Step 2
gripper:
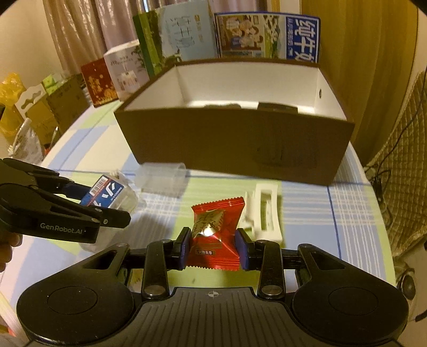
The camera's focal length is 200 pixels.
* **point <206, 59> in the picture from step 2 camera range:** 0.392 m
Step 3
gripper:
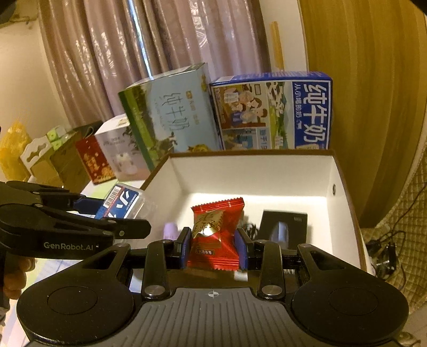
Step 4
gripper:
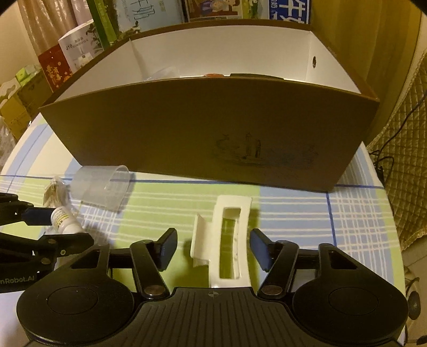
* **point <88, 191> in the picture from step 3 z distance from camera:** 0.599 m
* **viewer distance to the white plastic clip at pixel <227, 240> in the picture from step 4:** 0.178 m
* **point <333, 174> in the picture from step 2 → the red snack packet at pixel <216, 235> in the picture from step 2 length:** 0.217 m
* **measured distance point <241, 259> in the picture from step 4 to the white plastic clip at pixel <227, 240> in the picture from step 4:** 0.039 m
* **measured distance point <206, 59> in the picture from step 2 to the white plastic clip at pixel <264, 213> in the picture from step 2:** 0.364 m
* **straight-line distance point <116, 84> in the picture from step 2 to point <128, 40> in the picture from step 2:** 1.067 m
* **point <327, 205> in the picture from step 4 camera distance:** 0.183 m
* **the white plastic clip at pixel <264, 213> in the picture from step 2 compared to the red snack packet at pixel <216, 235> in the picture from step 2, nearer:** the red snack packet
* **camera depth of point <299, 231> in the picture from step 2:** 0.236 m
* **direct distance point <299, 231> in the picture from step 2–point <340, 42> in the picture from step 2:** 0.621 m
